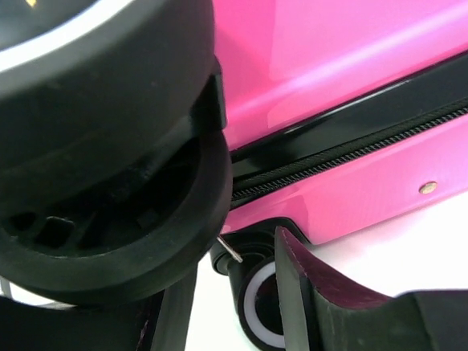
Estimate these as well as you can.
If every pixel's x is replaced by the image width minus x, which side of the luggage at (x=364, y=106) does the large black caster wheel at (x=164, y=242) land on, right or left?
Right.
Which should a helper touch first if told to work through the objects from right to left in this photo, the luggage at (x=364, y=106) or the large black caster wheel at (x=164, y=242)?
The luggage.
